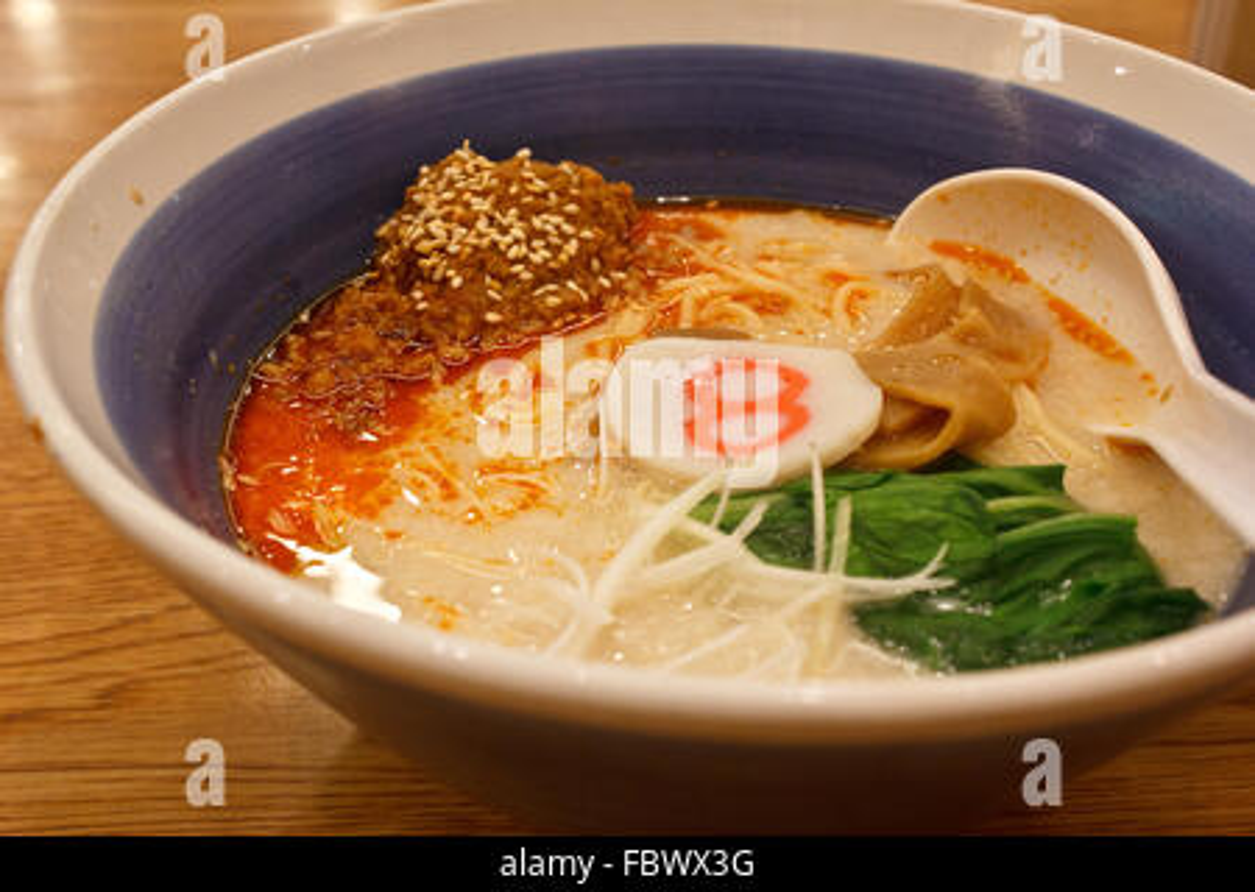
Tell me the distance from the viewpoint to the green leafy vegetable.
231 millimeters
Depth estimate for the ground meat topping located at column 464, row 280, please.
287 millimeters
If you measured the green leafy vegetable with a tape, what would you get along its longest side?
68 millimeters
